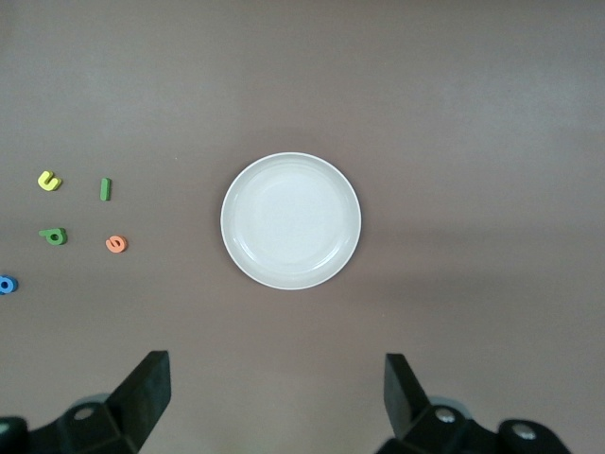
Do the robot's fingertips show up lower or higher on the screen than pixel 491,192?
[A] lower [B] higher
A
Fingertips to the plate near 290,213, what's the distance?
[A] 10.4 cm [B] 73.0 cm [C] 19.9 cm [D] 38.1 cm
D
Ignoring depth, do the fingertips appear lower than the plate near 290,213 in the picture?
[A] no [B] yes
B
